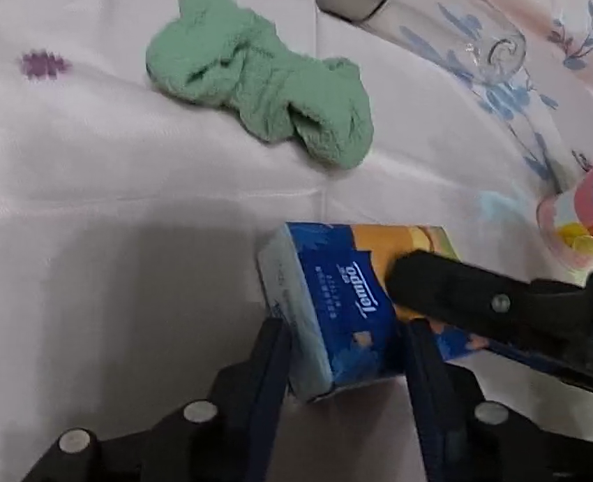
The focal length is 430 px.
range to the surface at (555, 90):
16.2 inches
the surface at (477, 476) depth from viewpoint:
2.5 inches
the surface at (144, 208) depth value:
5.2 inches
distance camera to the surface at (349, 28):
10.0 inches
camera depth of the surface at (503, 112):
11.9 inches
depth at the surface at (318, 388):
4.4 inches
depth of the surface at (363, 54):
9.6 inches
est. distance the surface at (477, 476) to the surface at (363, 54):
9.5 inches
